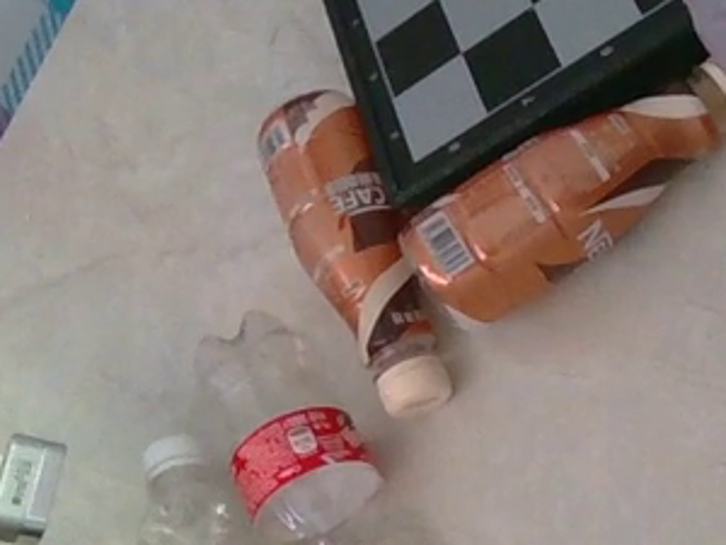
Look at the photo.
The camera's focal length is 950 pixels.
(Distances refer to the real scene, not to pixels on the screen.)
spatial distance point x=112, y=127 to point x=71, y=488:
0.24 meters
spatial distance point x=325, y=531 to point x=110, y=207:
0.31 meters
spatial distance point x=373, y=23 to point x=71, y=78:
0.30 meters
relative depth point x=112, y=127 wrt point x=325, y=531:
0.26 meters
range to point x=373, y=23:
0.50 meters
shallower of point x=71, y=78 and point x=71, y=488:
point x=71, y=488
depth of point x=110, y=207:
0.64 meters
